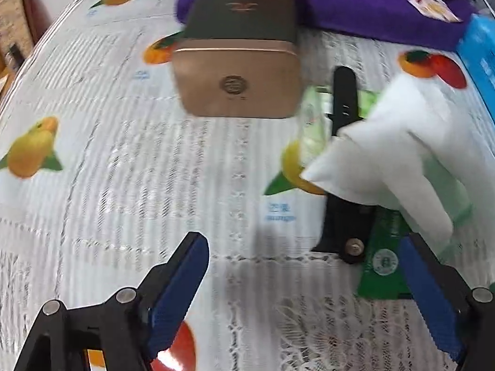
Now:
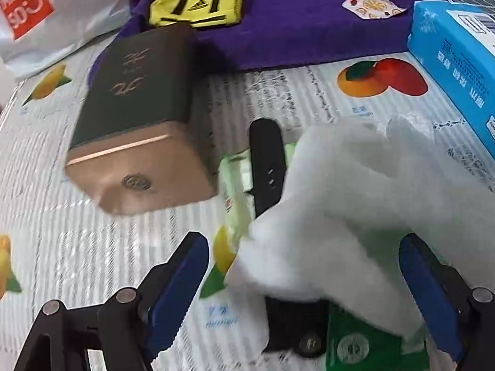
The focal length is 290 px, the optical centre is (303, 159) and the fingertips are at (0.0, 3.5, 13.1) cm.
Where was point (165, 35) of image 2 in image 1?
out of view
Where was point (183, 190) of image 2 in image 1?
[268, 103]
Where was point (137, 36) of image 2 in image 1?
out of view
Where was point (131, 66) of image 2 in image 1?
out of view
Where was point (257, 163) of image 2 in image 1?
[337, 97]
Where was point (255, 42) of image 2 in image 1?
[338, 8]
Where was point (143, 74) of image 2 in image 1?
[257, 2]
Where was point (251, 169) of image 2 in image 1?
[332, 100]
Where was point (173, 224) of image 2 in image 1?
[246, 132]
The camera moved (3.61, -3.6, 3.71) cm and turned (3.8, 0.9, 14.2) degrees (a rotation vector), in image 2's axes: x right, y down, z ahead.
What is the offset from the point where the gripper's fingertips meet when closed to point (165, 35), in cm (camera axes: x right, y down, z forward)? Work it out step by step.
Match in image 1: out of view, so can't triangulate
Depth: about 17.7 cm
Right of the camera: about -9.9 cm
Down from the camera: about -8.9 cm
From the fingertips = (right, down, depth) - fingertips = (-9.9, -8.9, 17.7) - (0.0, 3.5, 13.1) = (-9.9, -12.4, 4.6) cm
Is that point where the fingertips would close? no
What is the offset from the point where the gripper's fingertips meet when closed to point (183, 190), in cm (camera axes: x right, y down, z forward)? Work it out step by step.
Match in image 1: (268, 103)
Lens distortion: too large to triangulate
Depth: about 15.9 cm
Right of the camera: about -7.0 cm
Down from the camera: about 1.8 cm
From the fingertips = (right, down, depth) - fingertips = (-7.0, 1.8, 15.9) - (0.0, 3.5, 13.1) = (-7.0, -1.7, 2.8) cm
Is that point where the fingertips would close? no
